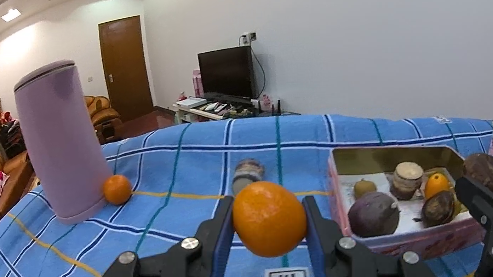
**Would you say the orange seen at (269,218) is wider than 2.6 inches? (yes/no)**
no

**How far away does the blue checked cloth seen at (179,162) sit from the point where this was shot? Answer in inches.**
12.2

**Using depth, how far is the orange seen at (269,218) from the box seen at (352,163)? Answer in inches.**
8.5

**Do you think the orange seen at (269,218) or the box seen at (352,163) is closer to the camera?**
orange

